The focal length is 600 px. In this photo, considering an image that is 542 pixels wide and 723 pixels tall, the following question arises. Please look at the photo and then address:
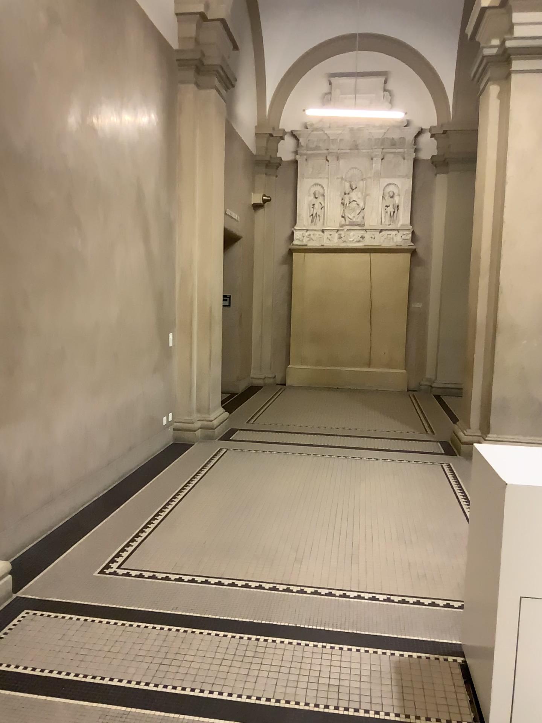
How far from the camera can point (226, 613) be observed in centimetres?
309

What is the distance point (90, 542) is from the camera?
3.89 m

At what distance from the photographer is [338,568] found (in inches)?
143

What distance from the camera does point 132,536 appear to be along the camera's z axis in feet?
13.1

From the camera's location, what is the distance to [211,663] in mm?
2652

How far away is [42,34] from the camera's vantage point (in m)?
3.81

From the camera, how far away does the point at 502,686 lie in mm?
2258

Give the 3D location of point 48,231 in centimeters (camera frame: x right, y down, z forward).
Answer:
(-145, -80, 393)

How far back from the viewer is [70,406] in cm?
434

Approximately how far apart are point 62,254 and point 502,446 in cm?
308

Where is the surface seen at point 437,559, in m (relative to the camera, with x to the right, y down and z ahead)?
(1.05, 1.29, 3.77)

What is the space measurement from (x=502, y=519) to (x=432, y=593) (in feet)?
4.55

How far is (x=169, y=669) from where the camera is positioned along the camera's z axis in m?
2.61

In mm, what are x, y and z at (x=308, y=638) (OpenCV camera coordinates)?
(180, 1352, 2857)

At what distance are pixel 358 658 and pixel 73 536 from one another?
2.11m

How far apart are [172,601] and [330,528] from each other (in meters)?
1.41

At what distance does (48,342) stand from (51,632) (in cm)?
185

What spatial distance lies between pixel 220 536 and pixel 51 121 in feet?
9.74
